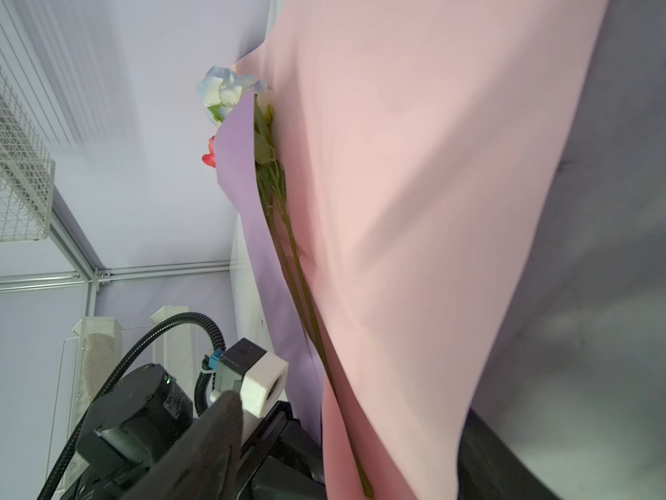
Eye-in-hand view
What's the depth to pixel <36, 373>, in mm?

I'd estimate 725 millimeters.

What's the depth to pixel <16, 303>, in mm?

I'd estimate 769 millimeters.

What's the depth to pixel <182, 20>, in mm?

I'd estimate 381 millimeters.

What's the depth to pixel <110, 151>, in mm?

I'd estimate 530 millimeters.

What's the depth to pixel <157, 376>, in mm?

I'd estimate 241 millimeters.

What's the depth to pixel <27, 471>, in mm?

I'd estimate 649 millimeters.

